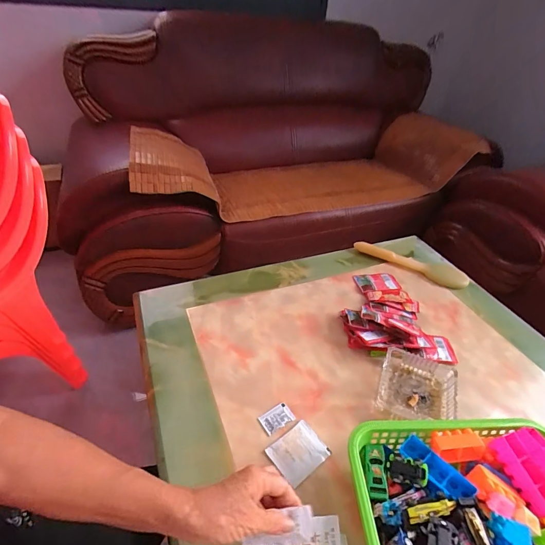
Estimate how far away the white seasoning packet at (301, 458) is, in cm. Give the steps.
Endpoints: (278, 470), (318, 436)
Physical size ≈ 7.8 cm
Apparent size = √((318 − 278)² + (470 − 436)²) = 52 px
Focal length ≈ 340 px
Distance = focal length × physical size ÷ apparent size = 340 × 7.8 ÷ 52 = 51.0 cm
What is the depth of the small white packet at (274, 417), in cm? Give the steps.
Endpoints: (262, 428), (290, 410)
Physical size ≈ 5.4 cm
Apparent size = √((290 − 262)² + (428 − 410)²) = 33 px
Distance = focal length × physical size ÷ apparent size = 340 × 5.4 ÷ 33 = 55.6 cm
